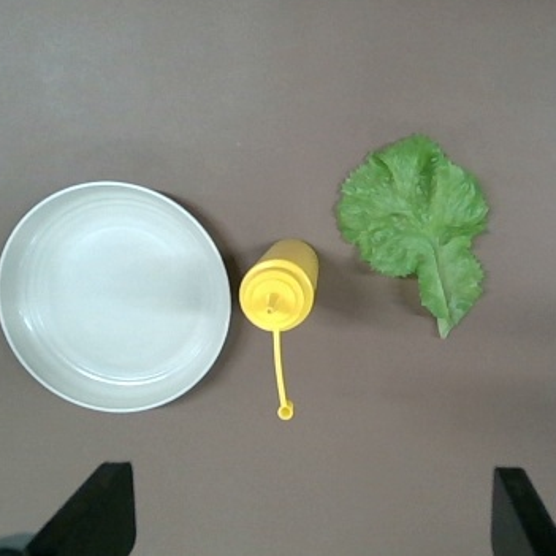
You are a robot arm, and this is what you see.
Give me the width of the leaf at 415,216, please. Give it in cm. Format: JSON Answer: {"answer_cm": 14.4}
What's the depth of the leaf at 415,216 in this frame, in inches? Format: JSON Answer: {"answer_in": 20.2}
